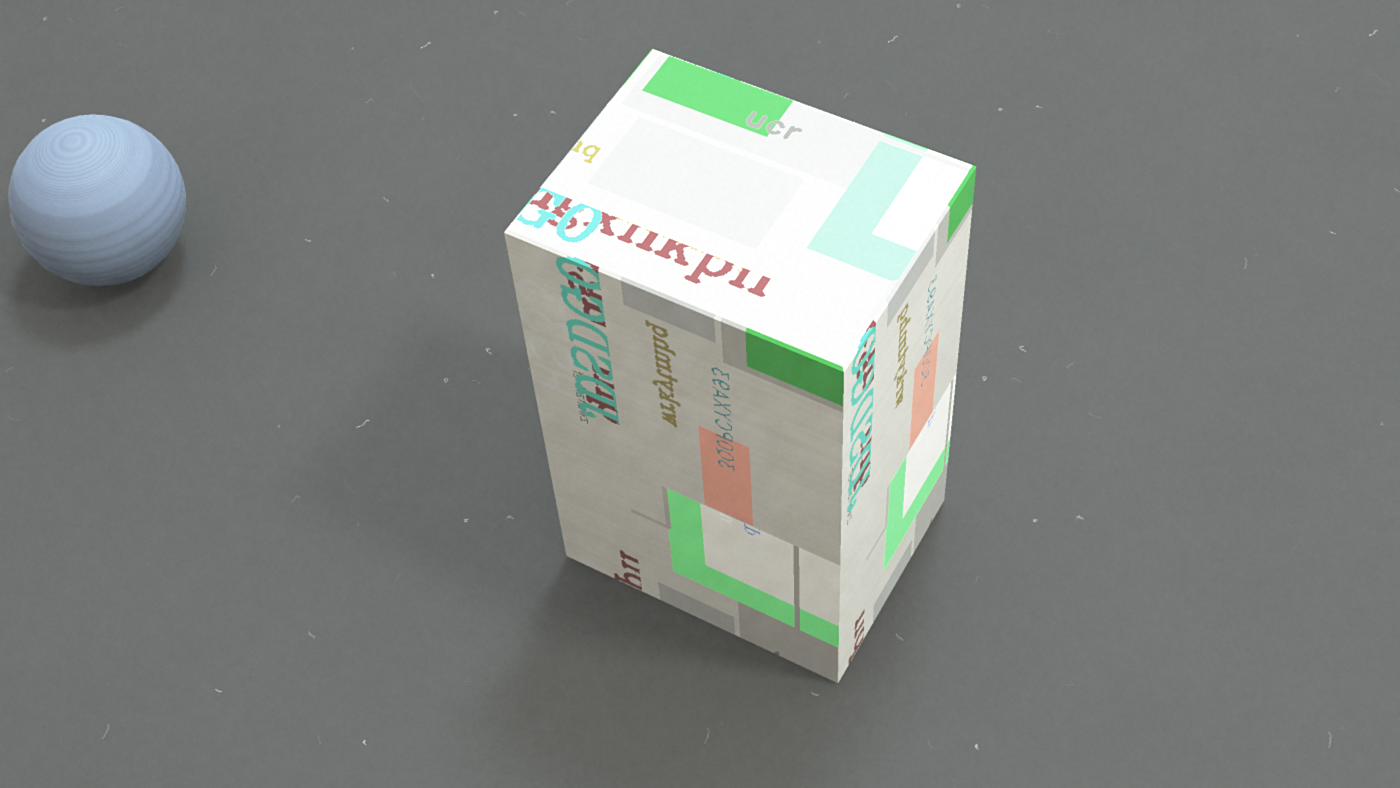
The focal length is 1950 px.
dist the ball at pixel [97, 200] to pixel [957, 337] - 0.282 m
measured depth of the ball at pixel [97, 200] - 0.624 m
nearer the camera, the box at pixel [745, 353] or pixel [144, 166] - the box at pixel [745, 353]
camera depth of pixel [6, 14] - 0.751 m
